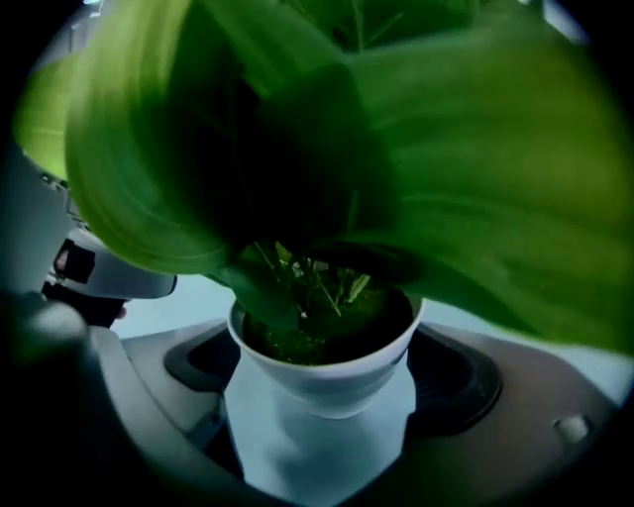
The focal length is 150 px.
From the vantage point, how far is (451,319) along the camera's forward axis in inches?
5.24

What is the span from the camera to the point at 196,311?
22.4 centimetres

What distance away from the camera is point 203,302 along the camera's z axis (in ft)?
0.842

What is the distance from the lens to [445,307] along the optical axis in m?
0.155

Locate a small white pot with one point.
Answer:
(325, 381)
